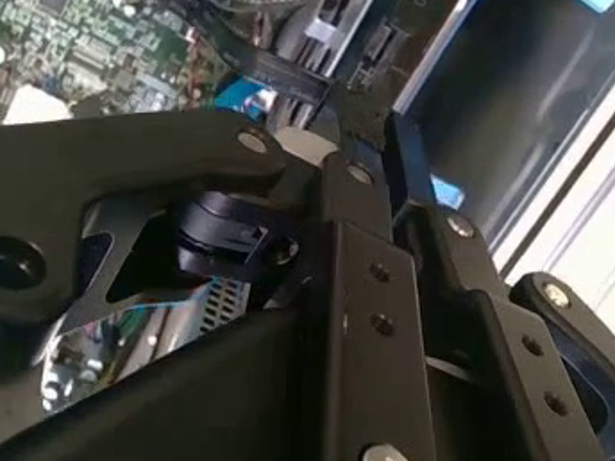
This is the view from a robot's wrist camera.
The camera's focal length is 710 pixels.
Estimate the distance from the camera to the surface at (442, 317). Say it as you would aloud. eleven centimetres
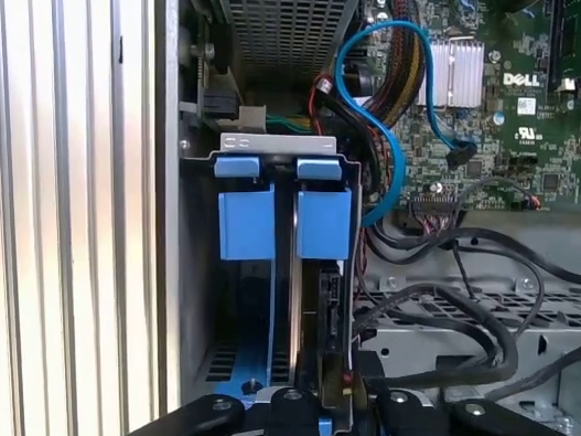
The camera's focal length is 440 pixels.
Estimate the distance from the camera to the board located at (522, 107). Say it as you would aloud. thirty centimetres
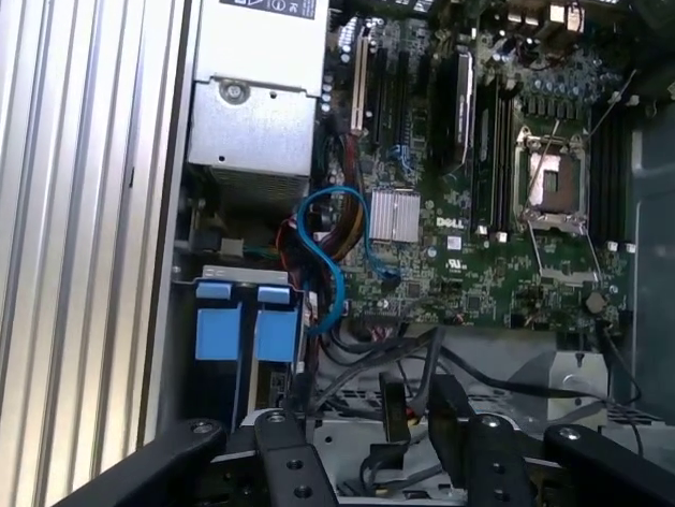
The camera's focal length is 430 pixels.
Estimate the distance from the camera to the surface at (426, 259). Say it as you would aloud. thirty-eight centimetres
